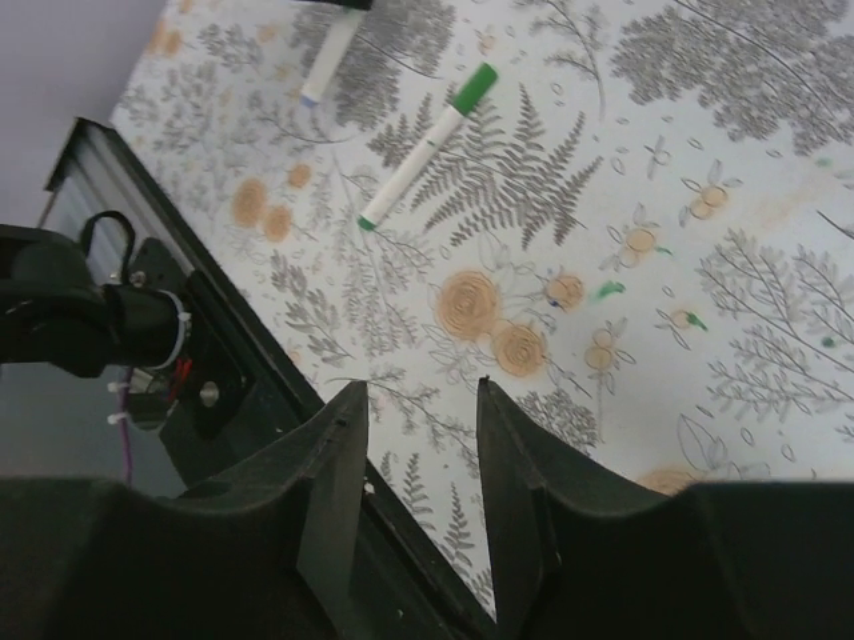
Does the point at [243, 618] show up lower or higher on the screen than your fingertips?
lower
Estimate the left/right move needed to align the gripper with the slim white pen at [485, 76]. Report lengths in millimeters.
right: 34 mm
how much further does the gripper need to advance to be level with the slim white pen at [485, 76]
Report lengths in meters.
~0.226 m
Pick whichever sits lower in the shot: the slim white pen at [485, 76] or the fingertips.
the fingertips
